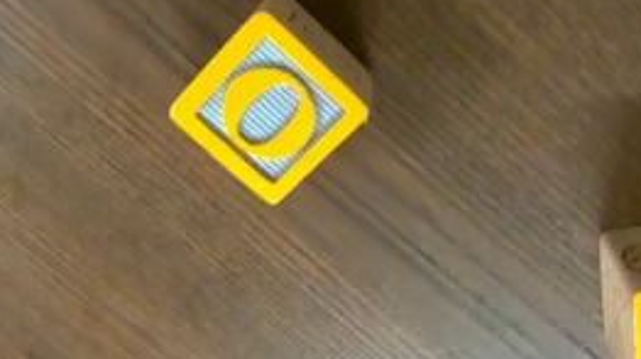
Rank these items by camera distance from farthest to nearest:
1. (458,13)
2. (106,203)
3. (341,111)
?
(106,203) > (458,13) > (341,111)

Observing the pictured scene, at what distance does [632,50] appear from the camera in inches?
7.22

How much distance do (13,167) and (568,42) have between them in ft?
0.460

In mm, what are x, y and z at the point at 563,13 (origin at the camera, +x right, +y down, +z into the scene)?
(53, -37, 182)

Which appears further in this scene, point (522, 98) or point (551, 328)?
point (551, 328)

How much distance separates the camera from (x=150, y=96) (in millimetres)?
195

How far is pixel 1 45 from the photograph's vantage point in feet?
0.633

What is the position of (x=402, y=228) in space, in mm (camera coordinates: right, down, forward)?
(20, 13, 203)

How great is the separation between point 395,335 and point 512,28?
0.085 m

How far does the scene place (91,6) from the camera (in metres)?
0.188

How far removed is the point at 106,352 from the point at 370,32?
0.383 feet

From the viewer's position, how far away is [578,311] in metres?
0.207

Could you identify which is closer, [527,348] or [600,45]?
[600,45]

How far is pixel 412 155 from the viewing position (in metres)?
0.196

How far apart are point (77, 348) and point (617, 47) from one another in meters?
0.162

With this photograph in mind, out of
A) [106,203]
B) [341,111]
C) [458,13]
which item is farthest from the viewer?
[106,203]

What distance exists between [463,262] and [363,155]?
0.038 m

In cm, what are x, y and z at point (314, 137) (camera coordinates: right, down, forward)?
(-0.2, -0.8, 16.4)

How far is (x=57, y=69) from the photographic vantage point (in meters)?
0.194

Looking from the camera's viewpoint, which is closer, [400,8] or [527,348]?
[400,8]

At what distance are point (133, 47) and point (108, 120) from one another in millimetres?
20

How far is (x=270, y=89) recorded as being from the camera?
0.527 feet

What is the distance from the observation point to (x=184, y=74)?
7.58 inches
